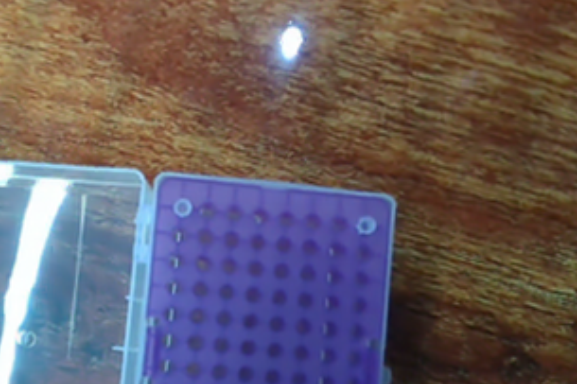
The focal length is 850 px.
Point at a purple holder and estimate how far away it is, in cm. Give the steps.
Position in the image: (269, 258)
Opposite edges: (146, 347), (381, 369)
Size in pixels = sqrt((381 - 146)**2 + (369 - 347)**2) = 236 px
True size ~ 7.9 cm
Distance = focal length * true size / size in pixels = 850 * 7.9 / 236 = 28.5 cm
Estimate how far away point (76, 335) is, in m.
0.327
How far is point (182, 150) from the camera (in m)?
0.336
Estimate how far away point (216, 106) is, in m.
0.338
